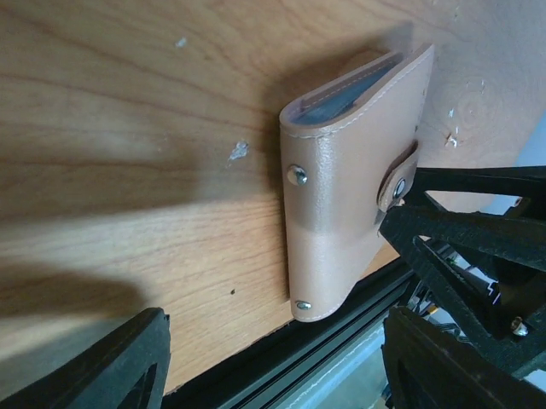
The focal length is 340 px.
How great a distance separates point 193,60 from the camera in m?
0.07

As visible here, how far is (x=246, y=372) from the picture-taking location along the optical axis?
177 millimetres

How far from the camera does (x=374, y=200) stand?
0.459ft

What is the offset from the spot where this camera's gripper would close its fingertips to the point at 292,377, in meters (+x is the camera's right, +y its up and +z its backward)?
(0.014, -0.083, -0.133)

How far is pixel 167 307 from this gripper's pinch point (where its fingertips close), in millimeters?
35

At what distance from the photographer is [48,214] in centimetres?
6.6

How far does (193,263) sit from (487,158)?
40.1 centimetres

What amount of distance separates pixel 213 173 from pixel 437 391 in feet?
0.24

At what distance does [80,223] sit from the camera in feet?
0.23

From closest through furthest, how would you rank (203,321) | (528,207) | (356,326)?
1. (203,321)
2. (528,207)
3. (356,326)

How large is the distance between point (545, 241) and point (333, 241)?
0.235 ft

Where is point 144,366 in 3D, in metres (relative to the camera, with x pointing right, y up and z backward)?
(-0.031, -0.040, -0.081)

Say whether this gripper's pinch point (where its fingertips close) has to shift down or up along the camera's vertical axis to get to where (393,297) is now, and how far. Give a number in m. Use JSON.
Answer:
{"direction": "down", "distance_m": 0.065}

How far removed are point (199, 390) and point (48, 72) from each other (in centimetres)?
14.7

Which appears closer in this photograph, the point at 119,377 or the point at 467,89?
the point at 119,377

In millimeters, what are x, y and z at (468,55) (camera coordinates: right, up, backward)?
(114, 86, -190)

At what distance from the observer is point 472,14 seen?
167mm

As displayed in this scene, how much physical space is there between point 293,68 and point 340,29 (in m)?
0.02

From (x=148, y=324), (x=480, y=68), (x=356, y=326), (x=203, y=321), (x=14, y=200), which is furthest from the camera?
(x=356, y=326)

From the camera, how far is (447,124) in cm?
22.2

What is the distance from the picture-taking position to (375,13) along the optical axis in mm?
111

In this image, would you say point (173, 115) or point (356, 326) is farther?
point (356, 326)

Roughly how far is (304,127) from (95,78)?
1.97 inches

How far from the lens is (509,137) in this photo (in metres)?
0.43

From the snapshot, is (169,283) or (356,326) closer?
(169,283)

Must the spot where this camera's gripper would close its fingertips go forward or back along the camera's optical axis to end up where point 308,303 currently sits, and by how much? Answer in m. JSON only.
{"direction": "forward", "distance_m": 0.052}

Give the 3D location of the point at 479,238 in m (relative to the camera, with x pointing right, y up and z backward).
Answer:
(0.079, -0.012, -0.125)
